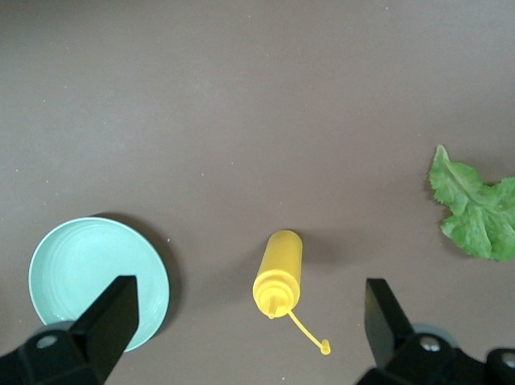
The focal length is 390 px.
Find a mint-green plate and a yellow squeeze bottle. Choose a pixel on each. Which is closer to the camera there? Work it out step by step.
Mint-green plate: pixel (75, 262), depth ≈ 54.3 cm
Yellow squeeze bottle: pixel (276, 285), depth ≈ 37.7 cm
Compare the depths: 37.7 < 54.3
Closer to the camera: yellow squeeze bottle
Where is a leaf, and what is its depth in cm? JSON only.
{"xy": [493, 222], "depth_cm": 48.8}
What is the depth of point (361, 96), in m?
0.49
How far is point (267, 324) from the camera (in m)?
0.54
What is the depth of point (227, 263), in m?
0.53
